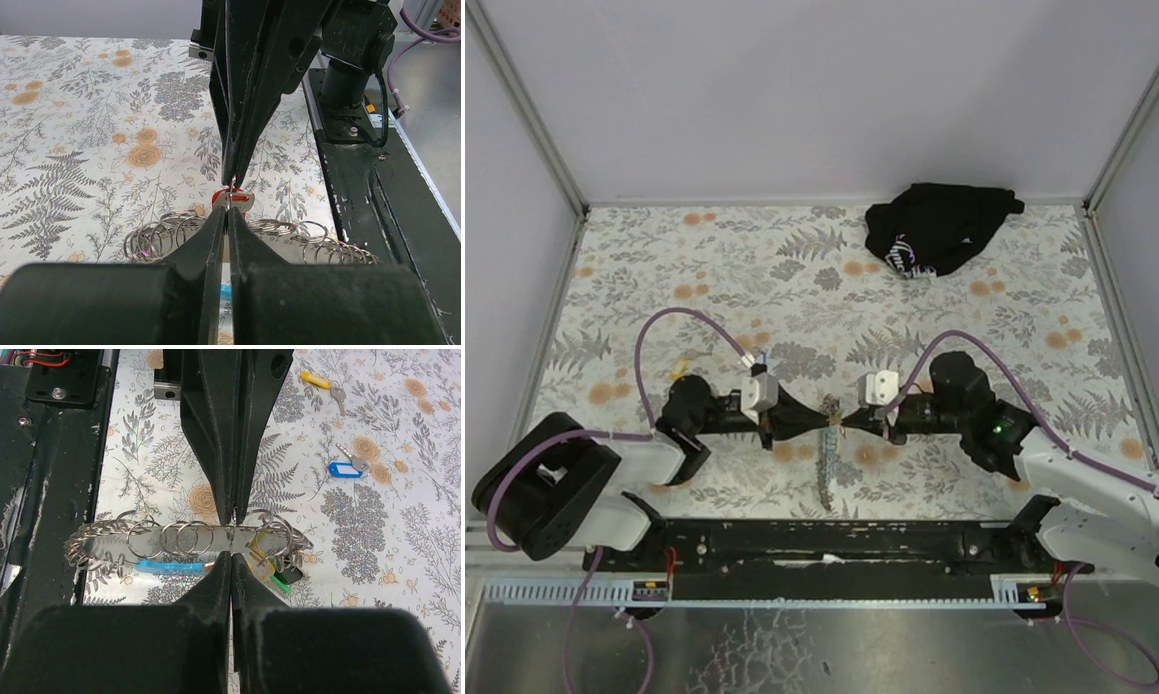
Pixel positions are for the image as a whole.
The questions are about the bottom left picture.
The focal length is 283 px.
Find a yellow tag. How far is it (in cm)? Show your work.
Pixel: (317, 379)
Opposite edges: (300, 373), (332, 387)
Size in the image = √((332 − 300)² + (387 − 373)²) = 35 px
True size ≈ 5.2 cm
Distance from the camera = focal length × true size / size in the image = 283 × 5.2 / 35 = 42.0 cm
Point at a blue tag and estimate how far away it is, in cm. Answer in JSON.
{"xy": [344, 468], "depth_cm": 36.0}
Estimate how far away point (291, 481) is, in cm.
34.2
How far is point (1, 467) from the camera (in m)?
0.28
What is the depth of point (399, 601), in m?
0.31
